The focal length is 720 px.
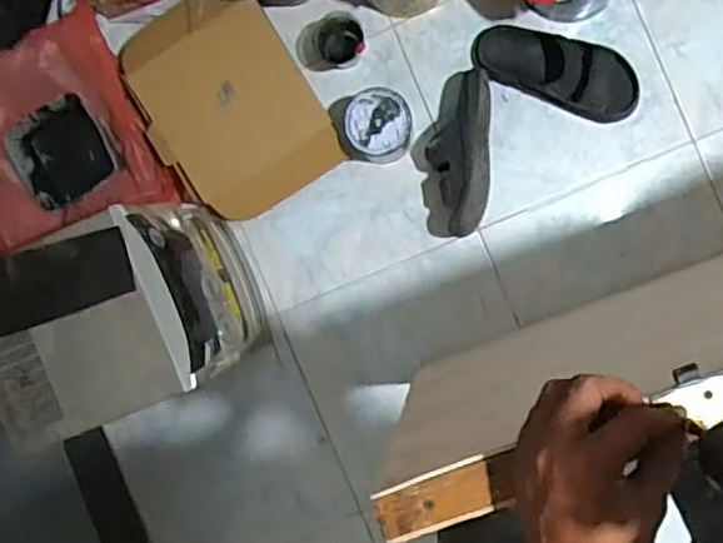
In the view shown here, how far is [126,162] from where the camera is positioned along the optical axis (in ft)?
4.167

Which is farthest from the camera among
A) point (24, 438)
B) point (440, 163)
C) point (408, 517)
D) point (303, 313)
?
point (303, 313)

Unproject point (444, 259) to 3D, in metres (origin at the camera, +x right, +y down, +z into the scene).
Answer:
(0.151, -0.022, 1.296)

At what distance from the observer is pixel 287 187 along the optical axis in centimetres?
128.9

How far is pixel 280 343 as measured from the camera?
1328 millimetres

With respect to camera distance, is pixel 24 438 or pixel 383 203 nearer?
pixel 24 438

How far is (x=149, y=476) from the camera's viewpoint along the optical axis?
4.455ft

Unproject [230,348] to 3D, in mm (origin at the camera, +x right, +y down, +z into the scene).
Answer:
(-200, 118, 1095)

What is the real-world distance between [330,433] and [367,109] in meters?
0.598

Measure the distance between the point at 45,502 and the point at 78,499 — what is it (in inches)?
2.76

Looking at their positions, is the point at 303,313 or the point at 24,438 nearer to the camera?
the point at 24,438

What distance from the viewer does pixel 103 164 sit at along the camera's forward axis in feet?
4.190

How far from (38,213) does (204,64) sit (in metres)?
0.398

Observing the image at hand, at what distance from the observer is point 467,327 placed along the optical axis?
51.31 inches

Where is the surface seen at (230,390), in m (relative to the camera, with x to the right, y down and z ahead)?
(-0.242, 0.222, 1.327)

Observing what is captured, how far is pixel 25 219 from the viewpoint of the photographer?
1254 millimetres

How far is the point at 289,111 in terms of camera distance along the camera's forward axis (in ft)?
4.142

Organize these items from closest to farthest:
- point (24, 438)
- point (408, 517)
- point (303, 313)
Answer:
point (408, 517) → point (24, 438) → point (303, 313)

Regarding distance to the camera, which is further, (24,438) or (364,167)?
(364,167)

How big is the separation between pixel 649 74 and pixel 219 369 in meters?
0.885

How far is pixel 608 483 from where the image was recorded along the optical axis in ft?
1.363

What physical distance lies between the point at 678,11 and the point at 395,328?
74.1 cm

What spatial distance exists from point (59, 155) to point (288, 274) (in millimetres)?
460
